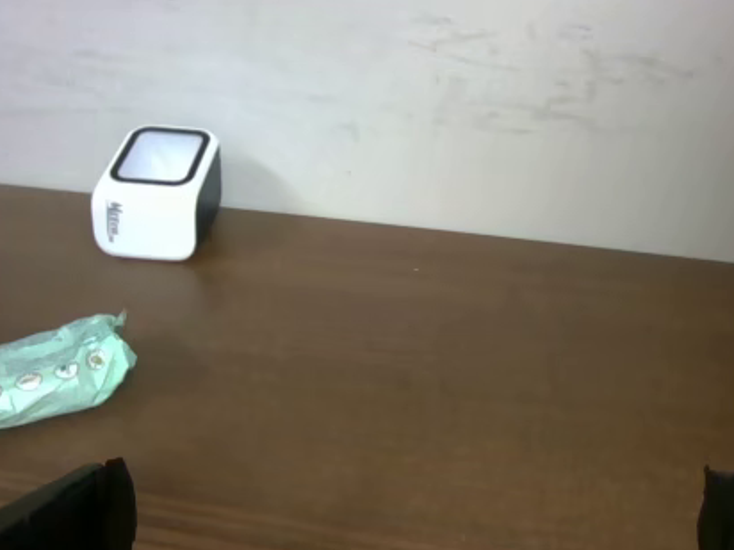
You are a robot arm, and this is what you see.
L/R of the green packet w.r.t. gripper: left
the green packet ahead of fingertips along the tool axis: 199 mm
